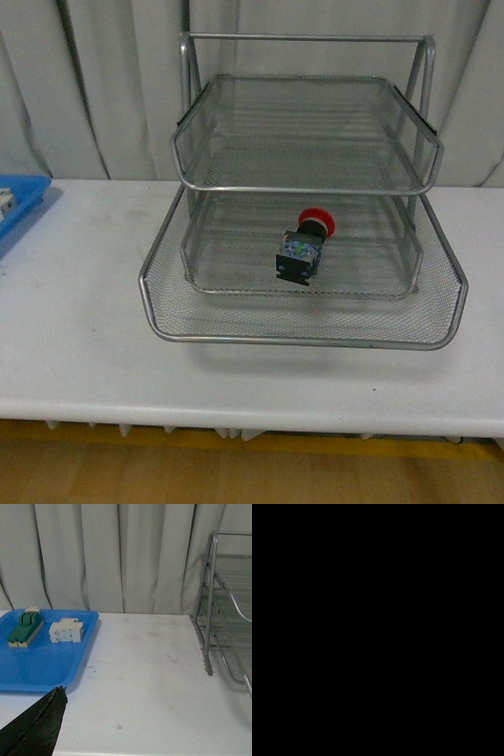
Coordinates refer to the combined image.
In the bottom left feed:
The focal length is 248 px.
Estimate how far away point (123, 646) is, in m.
0.602
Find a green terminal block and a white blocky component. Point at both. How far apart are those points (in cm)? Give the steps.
Green terminal block: at (25, 628), depth ≈ 60.9 cm
White blocky component: at (66, 631), depth ≈ 58.8 cm
Gap across the image ≈ 10.8 cm
Depth gap = 60.9 − 58.8 = 2.1 cm
Straight-line distance = √(gap across the image² + depth gap²) = √(10.8² + 2.1²) = 11.0 cm
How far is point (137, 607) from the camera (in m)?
0.732
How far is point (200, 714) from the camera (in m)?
0.426
